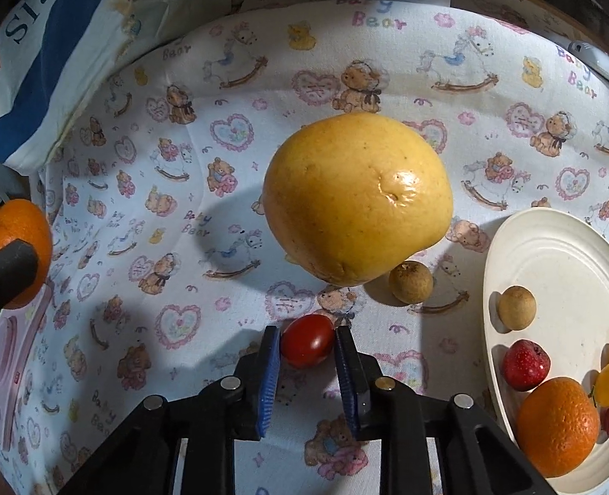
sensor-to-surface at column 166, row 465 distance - 0.04 metres
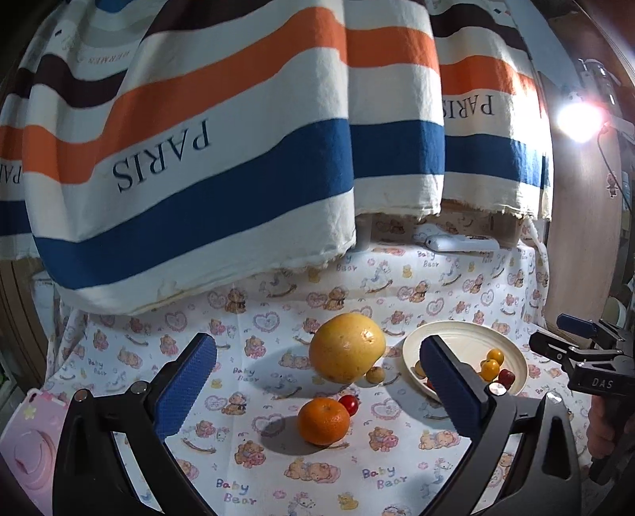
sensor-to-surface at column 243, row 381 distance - 0.28 metres
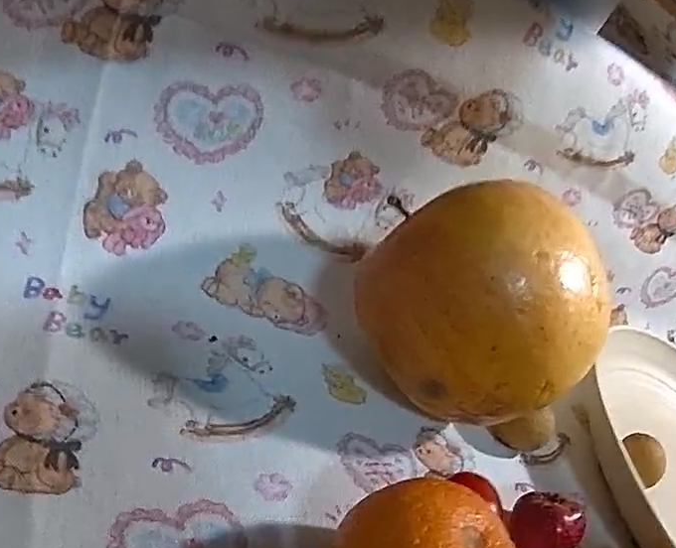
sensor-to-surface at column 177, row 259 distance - 0.22 metres
